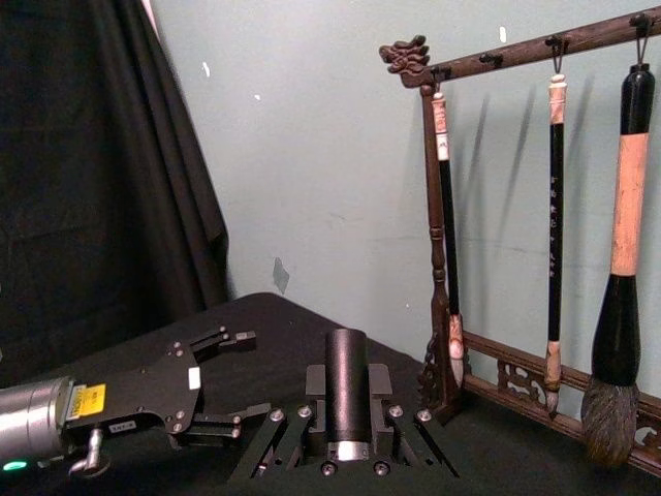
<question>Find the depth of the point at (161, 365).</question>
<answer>32.9 cm</answer>
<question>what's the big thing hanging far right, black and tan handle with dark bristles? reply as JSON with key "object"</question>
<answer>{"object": "large calligraphy brush"}</answer>
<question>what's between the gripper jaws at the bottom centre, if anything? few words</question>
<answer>a black cylinder</answer>
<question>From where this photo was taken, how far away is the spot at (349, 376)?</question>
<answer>14.7 cm</answer>
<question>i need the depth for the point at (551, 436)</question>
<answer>37.6 cm</answer>
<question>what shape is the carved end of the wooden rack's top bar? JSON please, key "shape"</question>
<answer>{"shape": "dragon head"}</answer>
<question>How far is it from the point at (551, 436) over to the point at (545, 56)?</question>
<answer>32.9 cm</answer>
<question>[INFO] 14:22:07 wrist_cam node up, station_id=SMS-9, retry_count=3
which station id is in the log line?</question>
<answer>SMS-9</answer>
